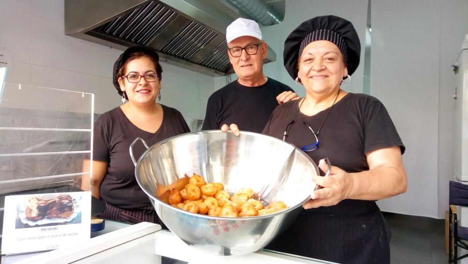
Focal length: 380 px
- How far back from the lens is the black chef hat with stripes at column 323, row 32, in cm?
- That's 131.0 cm.
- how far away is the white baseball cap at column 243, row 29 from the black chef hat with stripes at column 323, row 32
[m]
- 0.558 m or so.
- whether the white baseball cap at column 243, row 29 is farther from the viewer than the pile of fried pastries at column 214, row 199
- yes
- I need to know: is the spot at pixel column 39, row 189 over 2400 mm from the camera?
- no
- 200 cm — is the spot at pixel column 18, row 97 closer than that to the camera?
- yes
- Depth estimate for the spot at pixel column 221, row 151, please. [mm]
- About 1222 mm from the camera.
